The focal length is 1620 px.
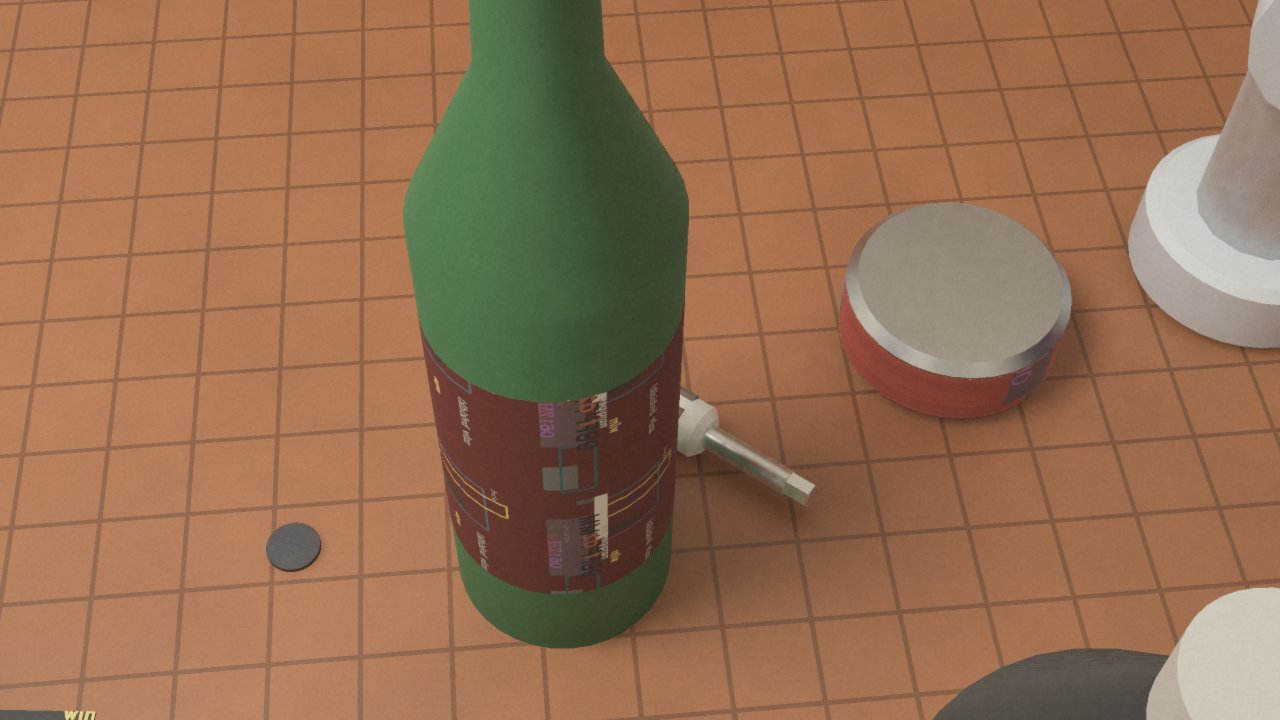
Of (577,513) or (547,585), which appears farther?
(547,585)

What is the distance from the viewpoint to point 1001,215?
631 mm

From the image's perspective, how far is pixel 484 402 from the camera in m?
0.445

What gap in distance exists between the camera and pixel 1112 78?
2.381ft

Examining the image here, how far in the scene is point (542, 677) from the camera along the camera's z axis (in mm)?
553

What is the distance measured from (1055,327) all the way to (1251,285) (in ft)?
0.260

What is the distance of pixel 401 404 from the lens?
24.34 inches

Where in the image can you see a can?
(953, 310)

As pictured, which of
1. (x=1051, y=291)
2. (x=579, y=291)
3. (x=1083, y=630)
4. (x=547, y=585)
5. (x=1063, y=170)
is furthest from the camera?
(x=1063, y=170)

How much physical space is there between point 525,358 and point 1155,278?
32.0 cm

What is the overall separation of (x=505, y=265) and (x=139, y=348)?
28.2 cm

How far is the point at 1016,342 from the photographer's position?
1.952 ft

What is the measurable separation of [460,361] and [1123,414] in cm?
29.7

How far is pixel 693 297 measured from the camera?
0.650m

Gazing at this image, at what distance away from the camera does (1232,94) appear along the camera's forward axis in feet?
2.365

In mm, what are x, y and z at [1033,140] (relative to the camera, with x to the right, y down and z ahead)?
(170, -95, 703)

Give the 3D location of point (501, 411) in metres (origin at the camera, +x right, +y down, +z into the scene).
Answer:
(-0.038, 0.014, 0.445)

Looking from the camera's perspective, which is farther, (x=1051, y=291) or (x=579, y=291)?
(x=1051, y=291)
